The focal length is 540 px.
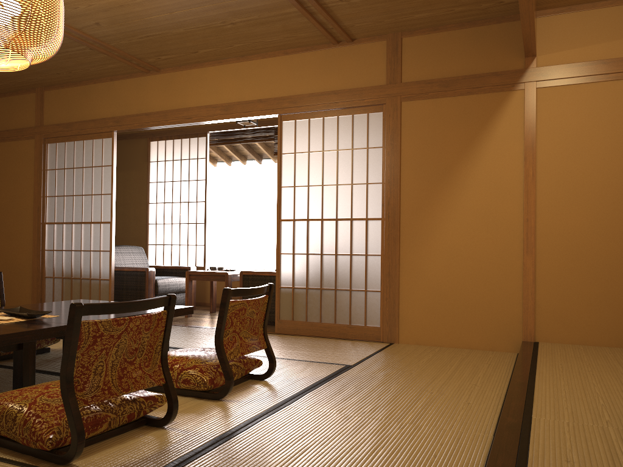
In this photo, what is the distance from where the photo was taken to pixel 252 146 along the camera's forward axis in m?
8.38

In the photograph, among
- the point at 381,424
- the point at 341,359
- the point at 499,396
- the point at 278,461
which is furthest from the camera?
the point at 341,359

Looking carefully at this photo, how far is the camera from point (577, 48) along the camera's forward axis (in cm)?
383

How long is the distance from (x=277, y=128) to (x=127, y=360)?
5.10m

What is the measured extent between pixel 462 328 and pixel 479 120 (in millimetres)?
1581

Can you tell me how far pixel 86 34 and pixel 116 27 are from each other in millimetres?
324

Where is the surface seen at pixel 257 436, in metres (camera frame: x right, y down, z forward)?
(-0.21, 0.75, 2.11)

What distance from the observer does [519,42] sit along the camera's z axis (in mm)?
3982

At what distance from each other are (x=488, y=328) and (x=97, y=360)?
118 inches

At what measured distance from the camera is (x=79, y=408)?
198 centimetres

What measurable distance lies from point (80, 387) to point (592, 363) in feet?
9.05

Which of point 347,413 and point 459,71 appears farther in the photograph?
point 459,71

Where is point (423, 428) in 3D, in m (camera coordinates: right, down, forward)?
(0.46, 0.76, 2.23)

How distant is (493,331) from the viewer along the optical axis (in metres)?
4.02

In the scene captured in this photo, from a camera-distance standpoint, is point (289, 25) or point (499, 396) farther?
point (289, 25)

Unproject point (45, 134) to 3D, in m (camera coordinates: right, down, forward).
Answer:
(-2.91, -1.20, 5.91)

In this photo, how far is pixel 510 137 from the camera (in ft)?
13.1

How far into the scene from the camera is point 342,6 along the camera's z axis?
3.91 m

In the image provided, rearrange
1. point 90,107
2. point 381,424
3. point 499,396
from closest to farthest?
point 381,424 < point 499,396 < point 90,107

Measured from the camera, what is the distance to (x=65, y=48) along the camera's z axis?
480 cm

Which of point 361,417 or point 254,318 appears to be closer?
point 361,417

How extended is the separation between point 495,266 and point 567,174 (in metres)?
0.82

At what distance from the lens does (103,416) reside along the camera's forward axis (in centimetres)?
201
